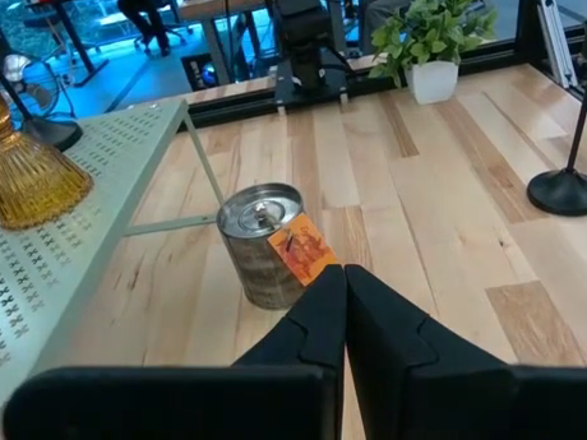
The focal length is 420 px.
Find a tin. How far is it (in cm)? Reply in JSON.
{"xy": [267, 246], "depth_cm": 33.1}
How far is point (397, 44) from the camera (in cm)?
58.2
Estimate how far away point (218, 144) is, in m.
0.681
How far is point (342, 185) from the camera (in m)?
0.518
